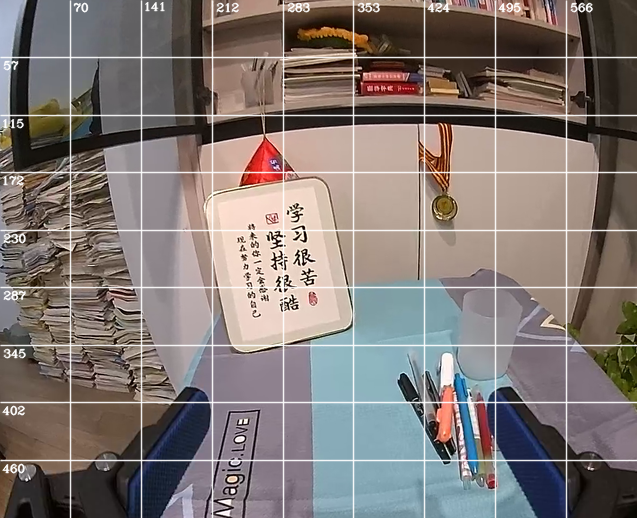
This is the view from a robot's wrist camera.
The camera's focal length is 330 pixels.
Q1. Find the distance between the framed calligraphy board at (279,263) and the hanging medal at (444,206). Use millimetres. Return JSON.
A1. {"result_mm": 446}

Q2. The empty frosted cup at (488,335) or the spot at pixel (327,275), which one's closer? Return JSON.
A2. {"result": "empty frosted cup at (488,335)"}

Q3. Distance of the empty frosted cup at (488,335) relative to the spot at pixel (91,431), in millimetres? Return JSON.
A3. {"result_mm": 1327}

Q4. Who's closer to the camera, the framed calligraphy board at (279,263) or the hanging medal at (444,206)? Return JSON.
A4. {"result": "framed calligraphy board"}

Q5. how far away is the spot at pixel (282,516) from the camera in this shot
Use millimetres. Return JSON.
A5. {"result_mm": 223}

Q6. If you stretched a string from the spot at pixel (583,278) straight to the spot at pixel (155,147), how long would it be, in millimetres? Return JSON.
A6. {"result_mm": 1218}

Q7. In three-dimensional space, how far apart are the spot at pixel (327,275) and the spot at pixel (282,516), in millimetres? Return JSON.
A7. {"result_mm": 338}

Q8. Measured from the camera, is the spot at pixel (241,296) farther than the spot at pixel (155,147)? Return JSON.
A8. {"result": false}

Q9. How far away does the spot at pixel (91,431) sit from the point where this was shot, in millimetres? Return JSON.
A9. {"result_mm": 913}

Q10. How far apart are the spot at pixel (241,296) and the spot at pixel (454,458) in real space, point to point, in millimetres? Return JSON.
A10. {"result_mm": 347}

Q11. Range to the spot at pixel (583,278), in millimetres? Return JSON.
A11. {"result_mm": 772}

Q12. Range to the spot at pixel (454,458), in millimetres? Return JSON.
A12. {"result_mm": 258}

